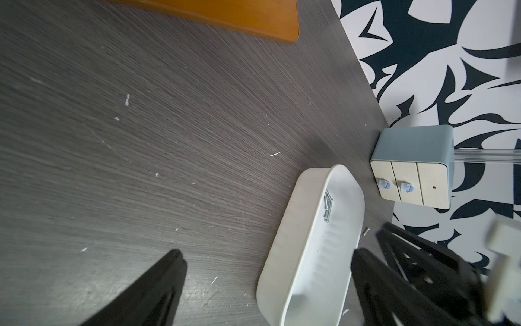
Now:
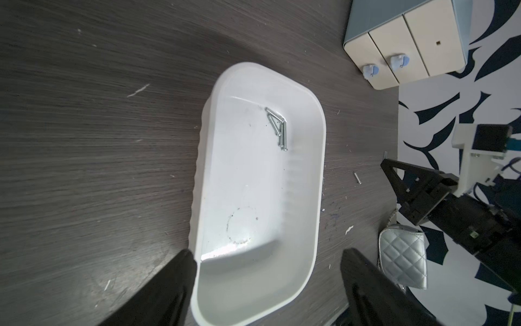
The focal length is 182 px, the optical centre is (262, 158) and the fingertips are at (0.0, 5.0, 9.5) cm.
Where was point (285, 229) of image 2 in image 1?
[313, 287]
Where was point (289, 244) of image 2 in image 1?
[314, 300]
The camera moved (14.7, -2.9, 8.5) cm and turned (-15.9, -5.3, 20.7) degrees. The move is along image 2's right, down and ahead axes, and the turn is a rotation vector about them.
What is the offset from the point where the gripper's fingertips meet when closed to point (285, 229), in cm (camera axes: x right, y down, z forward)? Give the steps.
Same point in image 1: (313, 287)
Lens distortion: small
With the camera's turn undone = (313, 287) rotated by (15.9, 5.3, -20.7) degrees = (354, 201)
Disparity in x = 354 - 285 = 69 px
Pixels from centre = 354 - 262 = 92 px
Depth = (focal length × move right - pixels from centre × move ahead) / disparity = (182 × 14.7 - 92 × 8.5) / 69 = (2675.4 - 782) / 69 = 1893.4 / 69 = 27.4 cm
Right of the camera ≈ 3.5 cm
Down from the camera ≈ 10.0 cm
From the fingertips = (right, down, depth) - fingertips = (3.5, 10.0, 27.4) - (0.0, 5.0, 9.5) = (3.5, 5.0, 17.9) cm
Would closing now pinch that exact spot? no
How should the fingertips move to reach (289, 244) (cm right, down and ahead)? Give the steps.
Same point in image 1: (314, 300)
Lens distortion: small
With the camera's turn undone = (314, 300) rotated by (15.9, 5.3, -20.7) degrees = (358, 210)
Disparity in x = 358 - 289 = 69 px
Pixels from centre = 358 - 262 = 96 px
Depth = (focal length × move right - pixels from centre × move ahead) / disparity = (182 × 14.7 - 96 × 8.5) / 69 = (2675.4 - 816) / 69 = 1859.4 / 69 = 26.9 cm
Right of the camera ≈ 3.9 cm
Down from the camera ≈ 11.9 cm
From the fingertips = (right, down, depth) - fingertips = (3.9, 11.9, 26.9) - (0.0, 5.0, 9.5) = (3.9, 6.9, 17.4) cm
Would closing now pinch that exact spot? no
